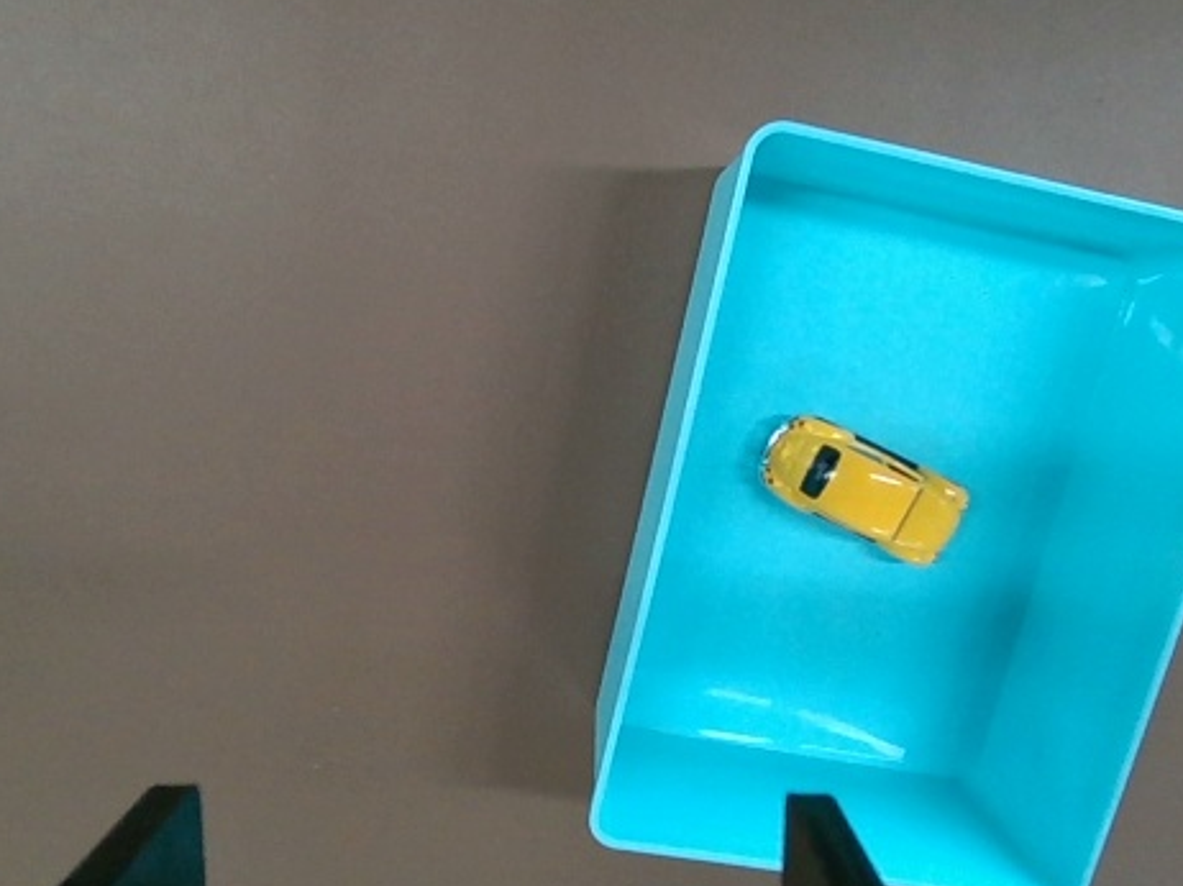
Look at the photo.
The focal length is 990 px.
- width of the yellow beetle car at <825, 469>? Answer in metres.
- 0.043 m
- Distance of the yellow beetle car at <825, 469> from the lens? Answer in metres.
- 0.481 m
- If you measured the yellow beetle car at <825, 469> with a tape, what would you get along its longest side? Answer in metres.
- 0.104 m
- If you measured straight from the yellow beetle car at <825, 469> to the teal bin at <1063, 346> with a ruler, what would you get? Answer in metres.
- 0.146 m
